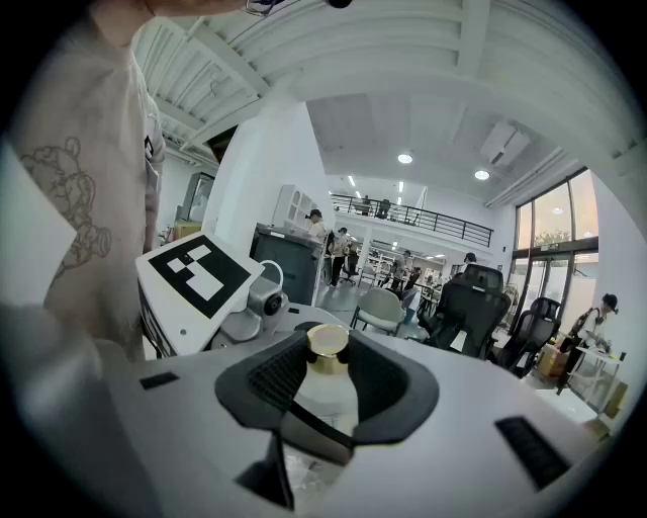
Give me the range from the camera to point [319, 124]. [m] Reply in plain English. Point [319, 124] lies at roughly 4.388 m from the camera.
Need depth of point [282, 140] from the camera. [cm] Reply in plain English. The depth of point [282, 140] is 112.7 cm.
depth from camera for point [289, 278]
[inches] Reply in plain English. Point [289, 278] sits 47.3 in from the camera.
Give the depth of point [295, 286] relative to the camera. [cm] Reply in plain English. In camera coordinates, point [295, 286] has a depth of 121.9 cm.
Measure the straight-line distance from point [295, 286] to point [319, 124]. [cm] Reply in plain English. Measured in 3D, the distance from point [295, 286] to point [319, 124] is 587.8 cm.
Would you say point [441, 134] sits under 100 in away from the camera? No
